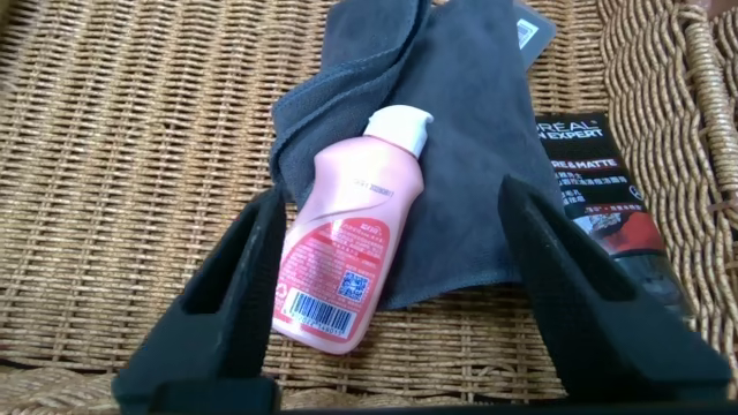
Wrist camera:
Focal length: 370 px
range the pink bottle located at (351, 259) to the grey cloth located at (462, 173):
69mm
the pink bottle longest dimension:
113mm
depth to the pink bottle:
159mm
